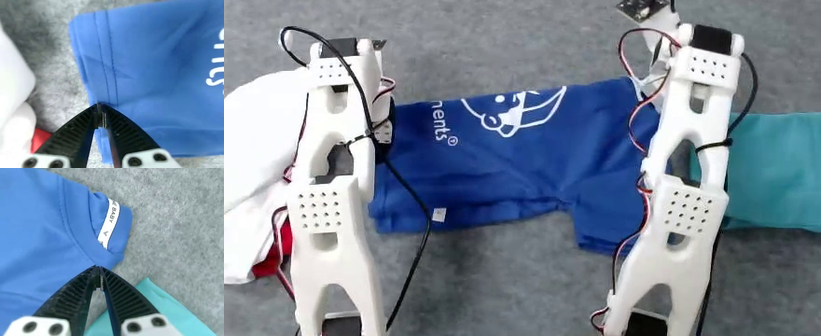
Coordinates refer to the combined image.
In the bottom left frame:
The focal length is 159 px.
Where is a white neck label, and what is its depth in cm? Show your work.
Location: (109, 222)
Edge pixels: (102, 246), (115, 201)
Size in pixels = sqrt((115 - 102)**2 + (246 - 201)**2) = 47 px
True size ~ 4.6 cm
Depth = focal length * true size / size in pixels = 159 * 4.6 / 47 = 15.6 cm
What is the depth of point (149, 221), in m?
0.168
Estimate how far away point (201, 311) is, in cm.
21.3
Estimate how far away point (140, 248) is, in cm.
17.5
